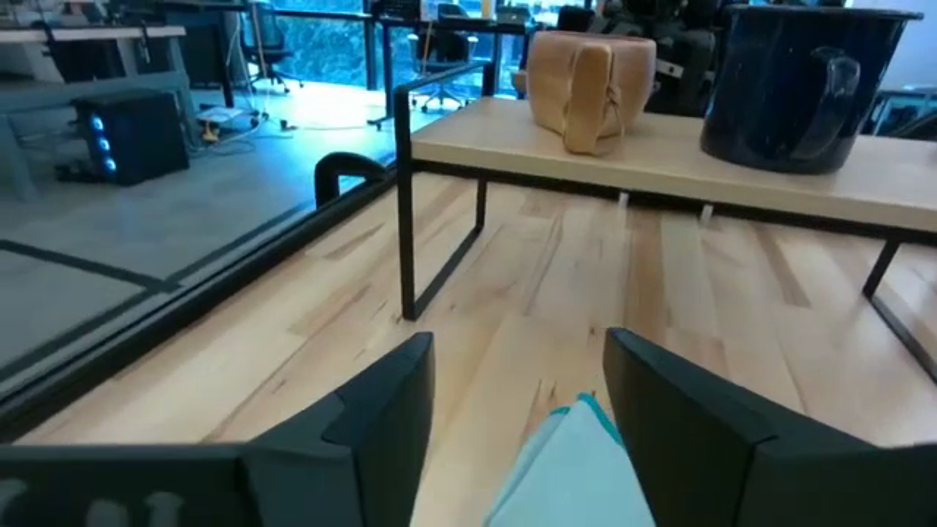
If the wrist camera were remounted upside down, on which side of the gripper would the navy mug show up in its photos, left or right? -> left
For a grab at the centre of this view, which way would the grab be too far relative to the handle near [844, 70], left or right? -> left
